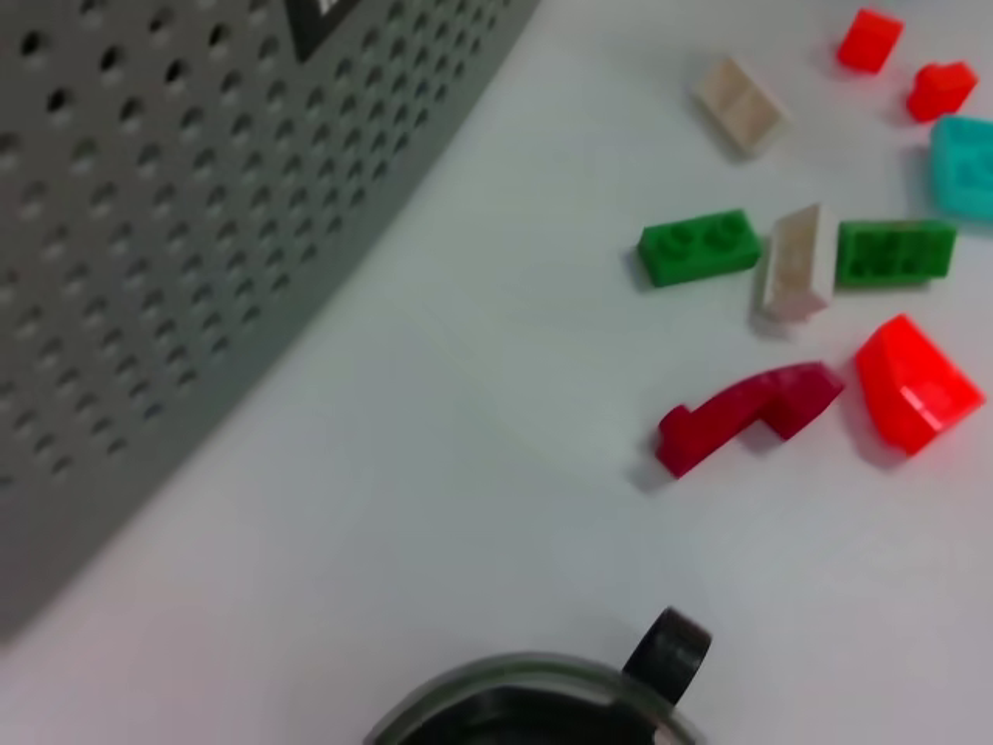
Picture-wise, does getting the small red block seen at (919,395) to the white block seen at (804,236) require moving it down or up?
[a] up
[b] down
[a] up
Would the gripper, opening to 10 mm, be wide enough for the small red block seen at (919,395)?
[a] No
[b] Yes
[a] No
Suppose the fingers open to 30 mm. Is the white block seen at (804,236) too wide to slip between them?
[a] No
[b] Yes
[a] No
